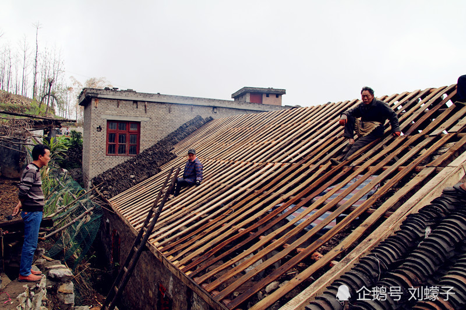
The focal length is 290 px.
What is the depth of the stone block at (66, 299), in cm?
589.5
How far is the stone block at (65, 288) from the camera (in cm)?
598.4
